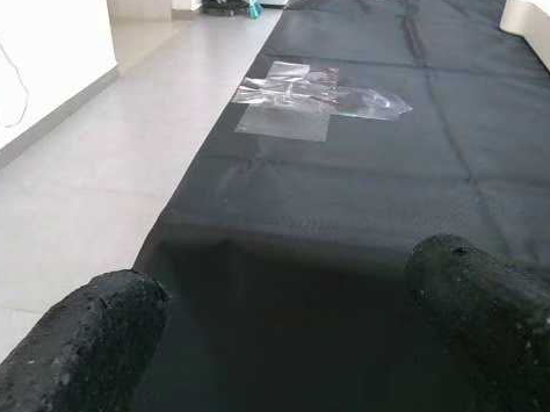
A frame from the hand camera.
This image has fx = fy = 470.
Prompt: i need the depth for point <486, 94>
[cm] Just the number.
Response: 37.4

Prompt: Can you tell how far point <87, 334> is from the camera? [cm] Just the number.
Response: 6.8

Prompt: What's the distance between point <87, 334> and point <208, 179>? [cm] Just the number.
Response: 19.1

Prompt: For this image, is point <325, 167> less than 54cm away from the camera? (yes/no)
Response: Yes

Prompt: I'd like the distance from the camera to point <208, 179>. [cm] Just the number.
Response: 25.6

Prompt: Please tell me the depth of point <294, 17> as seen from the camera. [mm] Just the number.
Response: 553

